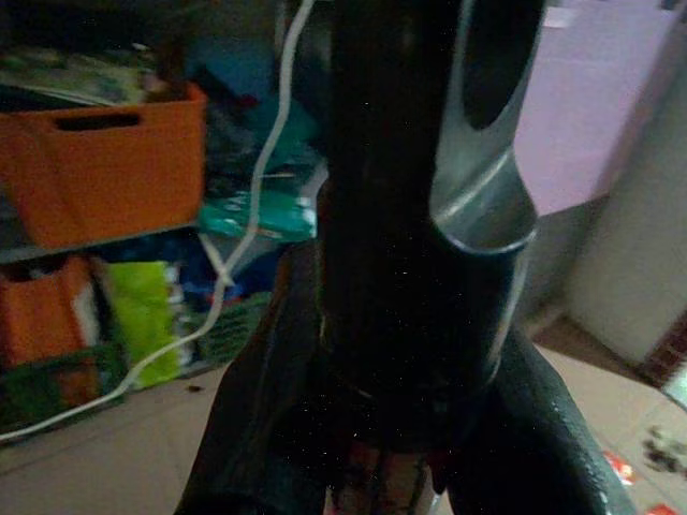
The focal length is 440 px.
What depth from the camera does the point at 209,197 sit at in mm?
731

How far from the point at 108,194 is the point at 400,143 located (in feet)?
2.21

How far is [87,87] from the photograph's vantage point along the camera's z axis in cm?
61.6

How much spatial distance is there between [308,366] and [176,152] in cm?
64.8

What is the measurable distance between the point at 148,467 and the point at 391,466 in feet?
3.12

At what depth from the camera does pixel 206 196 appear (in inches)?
28.75

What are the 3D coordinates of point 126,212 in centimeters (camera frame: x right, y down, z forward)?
(-33.1, -6.3, 65.5)

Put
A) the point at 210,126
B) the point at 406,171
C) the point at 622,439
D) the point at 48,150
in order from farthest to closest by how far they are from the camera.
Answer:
the point at 622,439, the point at 210,126, the point at 48,150, the point at 406,171

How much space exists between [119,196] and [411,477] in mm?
670

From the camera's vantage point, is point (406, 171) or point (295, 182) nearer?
point (406, 171)

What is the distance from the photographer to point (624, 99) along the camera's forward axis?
788mm

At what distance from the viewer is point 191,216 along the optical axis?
72.1 cm

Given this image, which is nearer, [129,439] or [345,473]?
[345,473]

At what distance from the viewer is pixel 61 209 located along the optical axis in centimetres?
60.1

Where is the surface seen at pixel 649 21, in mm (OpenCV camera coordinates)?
(468, -363, 691)

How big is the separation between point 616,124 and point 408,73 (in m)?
0.95

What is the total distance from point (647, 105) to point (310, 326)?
102.3 centimetres

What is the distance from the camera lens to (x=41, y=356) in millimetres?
720

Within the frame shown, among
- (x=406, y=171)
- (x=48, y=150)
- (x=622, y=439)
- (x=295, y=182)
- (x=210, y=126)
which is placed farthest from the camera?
(x=622, y=439)

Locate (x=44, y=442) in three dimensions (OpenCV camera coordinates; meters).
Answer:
(-0.594, 0.366, 0.858)

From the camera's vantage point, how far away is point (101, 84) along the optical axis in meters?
0.63

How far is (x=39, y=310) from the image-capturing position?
0.68 metres

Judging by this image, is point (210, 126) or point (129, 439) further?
point (129, 439)
